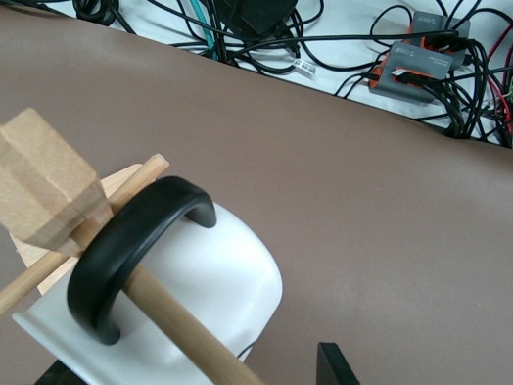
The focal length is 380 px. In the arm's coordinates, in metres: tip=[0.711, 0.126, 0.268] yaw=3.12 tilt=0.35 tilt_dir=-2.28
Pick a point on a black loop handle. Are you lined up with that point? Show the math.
Black loop handle: pixel (116, 250)
Spot straight below the gripper: (205, 363)
Error right in the image ≈ -0.035 m
Error up in the image ≈ 0.043 m
Image right, in the arm's axes = (cos(yaw), sin(yaw)) = (cos(3.12), sin(3.12)) = (-1.000, 0.022)
Image up, in the arm's axes = (-sin(yaw), cos(yaw)) = (-0.022, -1.000)
Move = error right × image right + error up × image up = -0.035 × (-1.000, 0.022) + 0.043 × (-0.022, -1.000) = (0.034, -0.044) m
Target = tip + move = (0.711, 0.126) + (0.034, -0.044) = (0.745, 0.082) m
Distance to move = √(0.034² + (-0.044)²) = 0.056 m
Lined up (within 0.02 m)? 0.056 ≥ 0.02, so no
